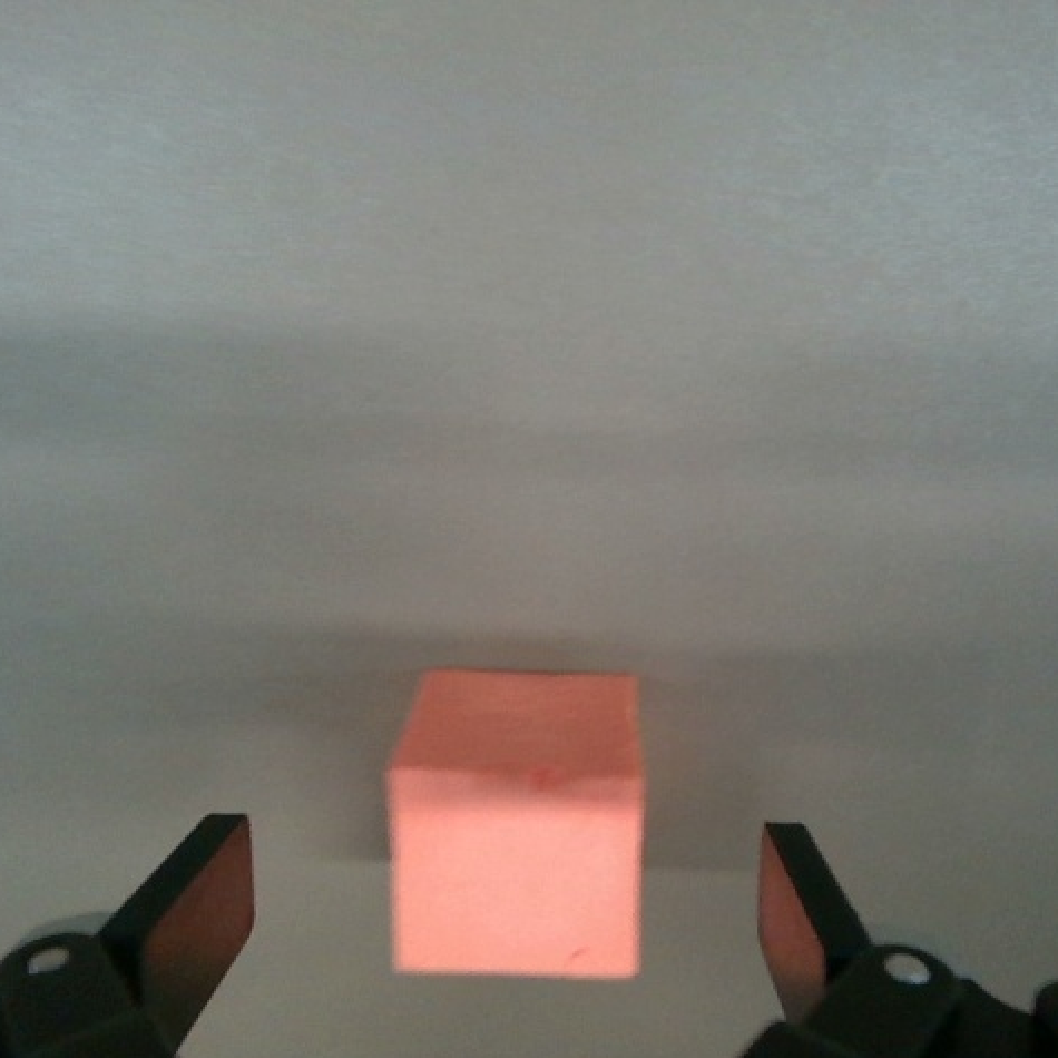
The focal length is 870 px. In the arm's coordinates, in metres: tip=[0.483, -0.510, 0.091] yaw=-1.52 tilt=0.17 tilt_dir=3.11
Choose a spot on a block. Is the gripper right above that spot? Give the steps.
Block: pixel (517, 767)
Spot straight below the gripper: (521, 750)
Error right in the image ≈ -0.001 m
Error up in the image ≈ -0.002 m
Image right, in the arm's axes = (cos(yaw), sin(yaw)) = (cos(-1.52), sin(-1.52)) = (0.051, -0.999)
Image up, in the arm's axes = (-sin(yaw), cos(yaw)) = (0.999, 0.051)
Move = error right * image right + error up * image up = -0.001 * (0.051, -0.999) + (-0.002) * (0.999, 0.051) = (-0.002, 0.001) m
Goal = tip + move = (0.483, -0.510) + (-0.002, 0.001) = (0.481, -0.509) m
Distance to move = sqrt((-0.002)^2 + 0.001^2) = 0.002 m
Lined up (within 0.02 m)? 0.002 < 0.02, so yes
